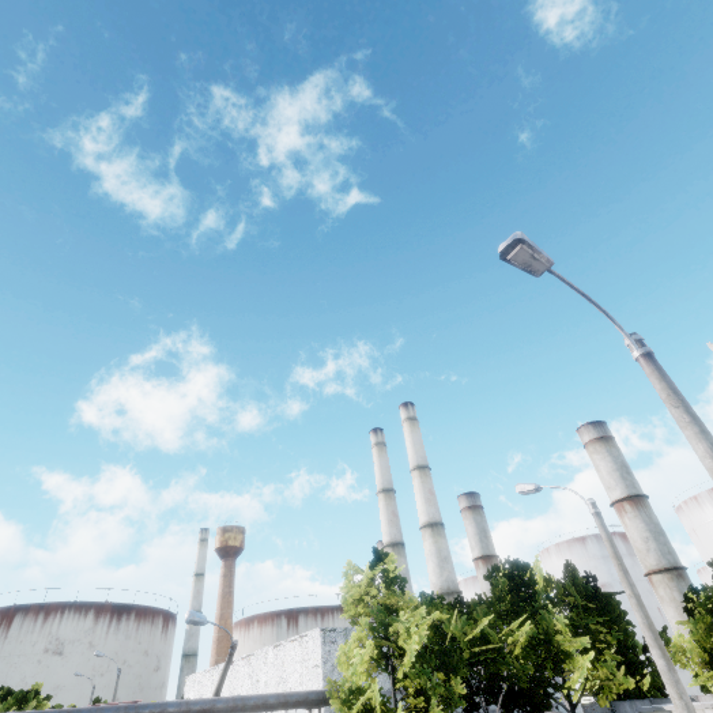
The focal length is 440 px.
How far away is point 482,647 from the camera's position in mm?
19238

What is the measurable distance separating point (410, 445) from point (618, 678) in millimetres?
30632

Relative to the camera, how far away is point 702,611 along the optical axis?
2451 centimetres

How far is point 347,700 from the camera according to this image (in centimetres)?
1643

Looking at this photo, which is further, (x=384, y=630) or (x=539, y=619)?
(x=539, y=619)

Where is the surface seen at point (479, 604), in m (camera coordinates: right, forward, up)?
(5.64, 21.41, -11.50)

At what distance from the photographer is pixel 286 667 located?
1009 inches

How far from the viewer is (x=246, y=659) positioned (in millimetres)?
30385

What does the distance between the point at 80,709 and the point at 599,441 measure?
8597 cm

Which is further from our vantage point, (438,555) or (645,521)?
(645,521)

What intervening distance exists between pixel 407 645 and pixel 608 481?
74.8 metres

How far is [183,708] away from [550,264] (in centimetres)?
2041

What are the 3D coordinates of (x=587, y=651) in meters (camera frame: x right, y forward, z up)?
(11.02, 22.55, -14.12)

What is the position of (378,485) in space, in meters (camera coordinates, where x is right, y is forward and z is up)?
(2.51, 55.41, -15.73)

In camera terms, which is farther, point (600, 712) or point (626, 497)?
point (626, 497)

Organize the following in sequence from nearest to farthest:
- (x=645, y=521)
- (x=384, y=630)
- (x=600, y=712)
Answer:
1. (x=384, y=630)
2. (x=600, y=712)
3. (x=645, y=521)

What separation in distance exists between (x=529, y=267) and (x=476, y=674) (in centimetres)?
1790

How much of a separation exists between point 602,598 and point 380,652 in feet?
43.6

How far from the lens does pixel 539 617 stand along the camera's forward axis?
1991 cm

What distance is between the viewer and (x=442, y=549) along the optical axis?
44862 millimetres

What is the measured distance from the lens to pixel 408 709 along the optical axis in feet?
57.5

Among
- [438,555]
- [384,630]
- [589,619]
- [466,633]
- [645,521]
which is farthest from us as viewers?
[645,521]

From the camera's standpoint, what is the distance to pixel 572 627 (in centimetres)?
2295
